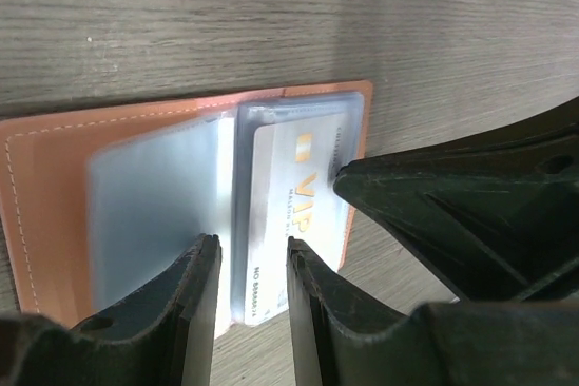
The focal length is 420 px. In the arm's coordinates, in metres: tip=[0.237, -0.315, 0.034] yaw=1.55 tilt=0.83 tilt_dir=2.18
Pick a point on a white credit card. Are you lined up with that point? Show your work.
White credit card: at (297, 159)
Going straight down, the gripper lands at: (225, 228)
Offset right in the image ≈ 0.031 m
Offset up in the image ≈ 0.023 m
Image right, in the arm's axes = (cos(yaw), sin(yaw)) = (cos(1.55), sin(1.55)) = (0.021, 1.000)
Image up, in the arm's axes = (-sin(yaw), cos(yaw)) = (-1.000, 0.021)
Move = offset right × image right + offset up × image up = 0.031 × (0.021, 1.000) + 0.023 × (-1.000, 0.021) = (-0.022, 0.031) m
Goal = tip + move = (0.237, -0.315) + (-0.022, 0.031) = (0.215, -0.284) m
Length of the move = √((-0.022)² + 0.031²) = 0.038 m
Lined up (within 0.02 m)? 0.038 ≥ 0.02, so no
